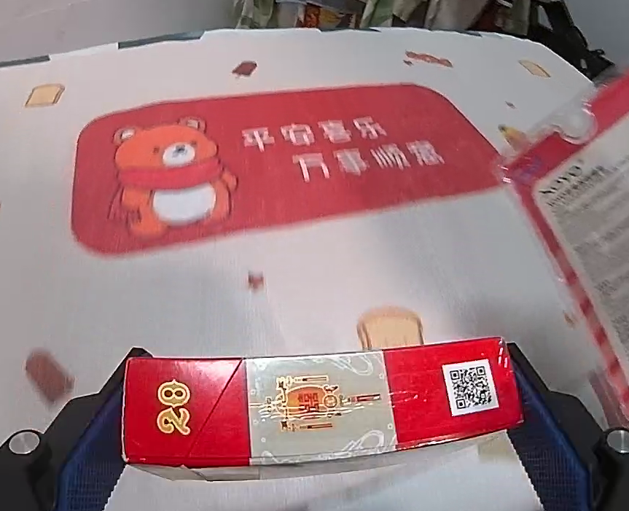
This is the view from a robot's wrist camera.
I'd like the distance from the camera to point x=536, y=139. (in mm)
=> The camera is 212 millimeters from point x=536, y=139.
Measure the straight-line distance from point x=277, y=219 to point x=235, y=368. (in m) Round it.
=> About 0.23 meters apart.
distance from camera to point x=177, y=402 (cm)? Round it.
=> Somewhere near 9 centimeters.
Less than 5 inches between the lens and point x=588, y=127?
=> no
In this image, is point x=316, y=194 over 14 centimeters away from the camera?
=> yes
